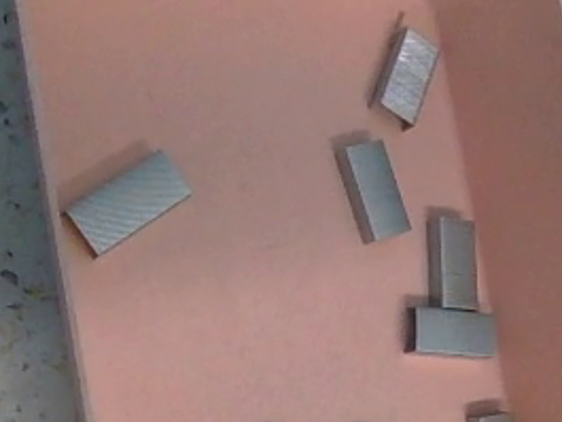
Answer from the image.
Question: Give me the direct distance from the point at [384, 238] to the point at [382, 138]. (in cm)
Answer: About 3cm apart.

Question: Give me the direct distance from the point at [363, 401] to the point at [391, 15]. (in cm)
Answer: About 11cm apart.

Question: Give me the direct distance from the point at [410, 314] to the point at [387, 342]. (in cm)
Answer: About 1cm apart.

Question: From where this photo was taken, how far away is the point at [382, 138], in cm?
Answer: Roughly 23cm from the viewpoint.

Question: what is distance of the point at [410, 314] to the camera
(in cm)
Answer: The depth is 22cm.

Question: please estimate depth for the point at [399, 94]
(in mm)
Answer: Depth: 230mm.

